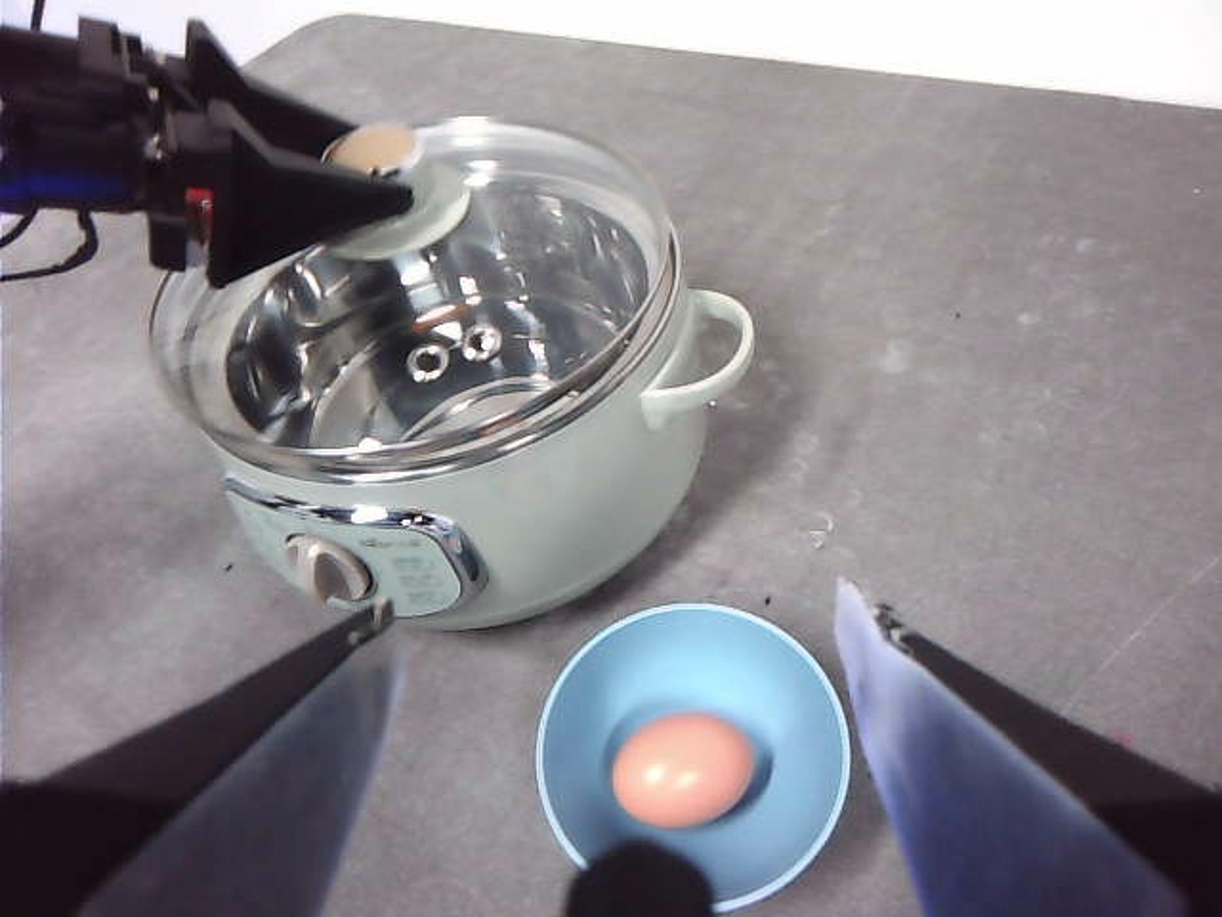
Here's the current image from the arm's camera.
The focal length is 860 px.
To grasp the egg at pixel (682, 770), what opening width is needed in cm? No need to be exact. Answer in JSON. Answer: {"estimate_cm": 6}
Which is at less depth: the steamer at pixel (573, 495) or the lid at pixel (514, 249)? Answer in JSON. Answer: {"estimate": "steamer"}
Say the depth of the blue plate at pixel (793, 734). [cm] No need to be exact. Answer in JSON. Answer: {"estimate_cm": 36}
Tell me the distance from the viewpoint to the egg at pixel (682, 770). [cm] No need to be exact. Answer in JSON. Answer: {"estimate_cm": 34}
